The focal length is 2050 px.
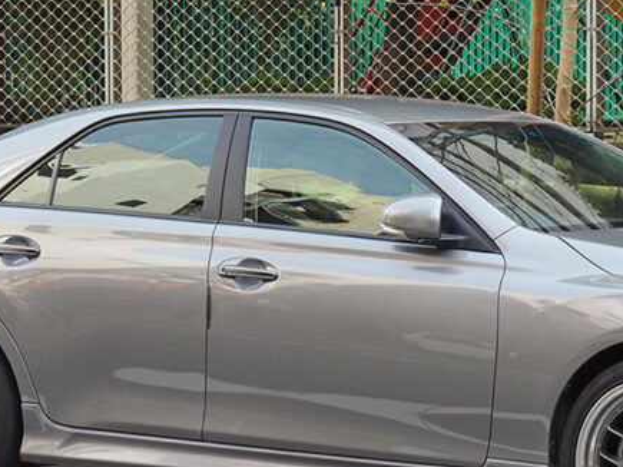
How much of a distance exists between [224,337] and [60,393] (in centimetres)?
75

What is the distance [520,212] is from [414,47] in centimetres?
661

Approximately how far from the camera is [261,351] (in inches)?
284

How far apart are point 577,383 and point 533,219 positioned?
0.63 meters

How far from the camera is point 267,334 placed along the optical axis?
283 inches

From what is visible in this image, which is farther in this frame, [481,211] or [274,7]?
[274,7]

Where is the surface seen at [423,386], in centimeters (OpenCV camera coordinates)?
(38, 51, 691)

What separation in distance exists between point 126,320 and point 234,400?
515 millimetres

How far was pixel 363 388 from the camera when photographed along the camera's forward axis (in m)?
7.02

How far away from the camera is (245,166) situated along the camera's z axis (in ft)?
24.6

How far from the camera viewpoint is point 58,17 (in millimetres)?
15048

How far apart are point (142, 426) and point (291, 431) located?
0.62 meters

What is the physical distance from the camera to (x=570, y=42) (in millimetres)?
10937

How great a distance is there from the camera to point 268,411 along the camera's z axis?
23.7ft

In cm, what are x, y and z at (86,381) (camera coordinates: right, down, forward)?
(-83, 54, 758)

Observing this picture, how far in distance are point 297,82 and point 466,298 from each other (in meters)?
7.32

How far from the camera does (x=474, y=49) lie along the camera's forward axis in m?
13.6

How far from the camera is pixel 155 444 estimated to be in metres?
7.47

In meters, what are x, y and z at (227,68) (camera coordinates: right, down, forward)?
(-0.59, -1.15, 14.29)

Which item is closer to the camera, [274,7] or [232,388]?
[232,388]

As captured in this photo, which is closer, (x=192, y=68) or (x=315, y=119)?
(x=315, y=119)
